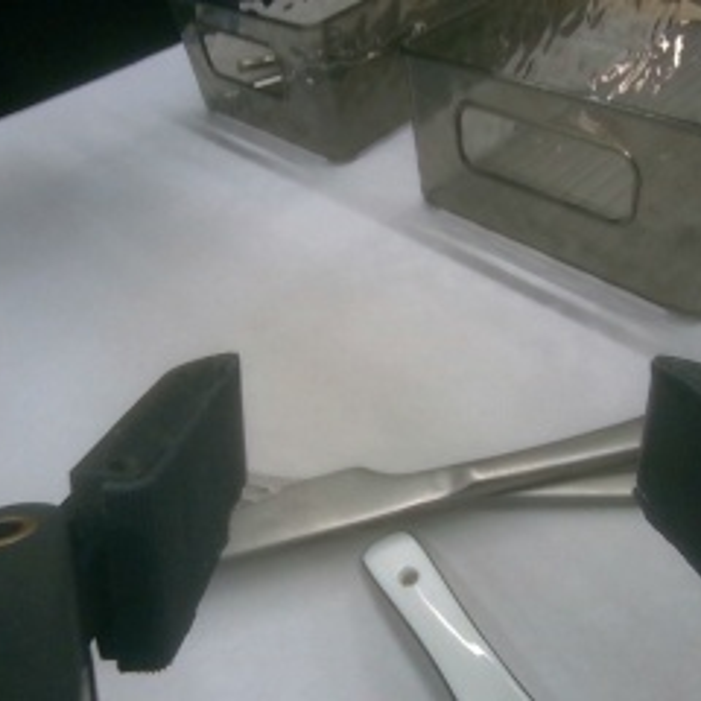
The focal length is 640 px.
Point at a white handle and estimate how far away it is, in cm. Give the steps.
Location: (401, 565)
Edges: (420, 643), (463, 612)
Span in pixels = sqrt((463 - 420)^2 + (643 - 612)^2) = 53 px
Real span: about 1.4 cm
Depth = focal length * real span / span in pixels = 640 * 1.4 / 53 = 16.9 cm
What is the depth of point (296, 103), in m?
0.35
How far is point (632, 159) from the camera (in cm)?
21.4
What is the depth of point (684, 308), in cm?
23.7
